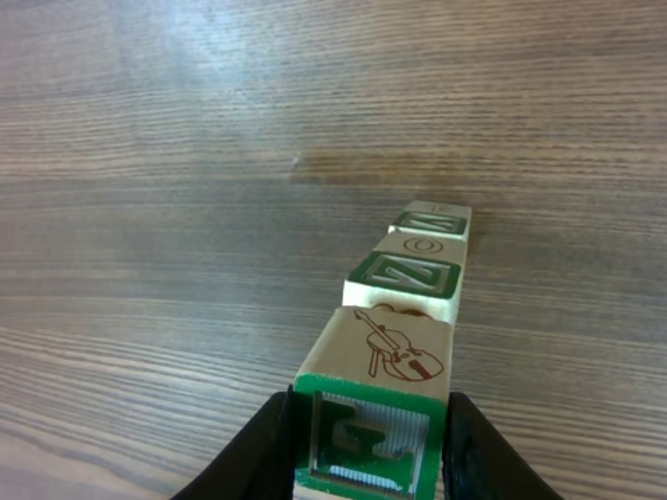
Q: Along the viewing direction, how far away is the point at (519, 397), in millimeters? A rough figure will do. Say it as you would aloud.
A: two hundred forty-four millimetres
Q: From where this photo was taken, how far away is the point at (267, 460), in millimeters? A rough figure will do. Say it as you would aloud.
A: seventy-one millimetres
Q: distance from camera to the point at (582, 152), in millimeters? A rough figure will do. Say it as you would aloud.
A: one hundred ninety-eight millimetres
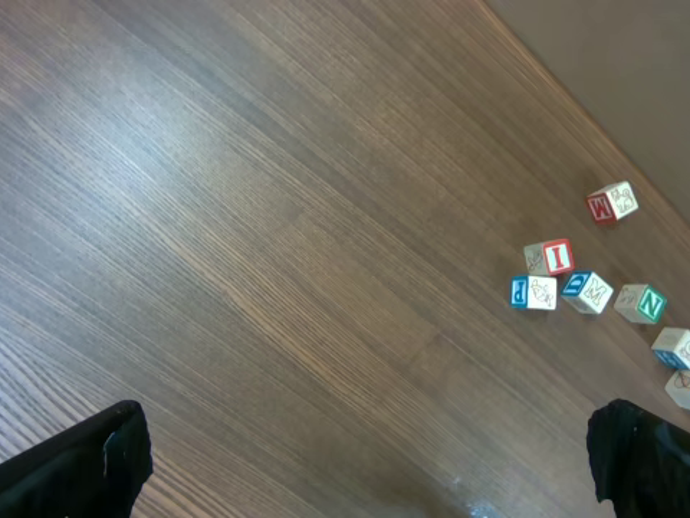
Q: Along the viewing direction, how far away is the point at (329, 200), in millimeters? A rough figure will do. Say it as you would aloud.
A: four hundred eighteen millimetres
Q: From where this photo was taken, how far away is the point at (20, 98), in millimeters? A rough figure will do. Say it as you would aloud.
A: three hundred seventy-seven millimetres
Q: distance from camera to the point at (276, 292), in millimeters? A rough figure will do. Say it as you would aloud.
A: four hundred two millimetres
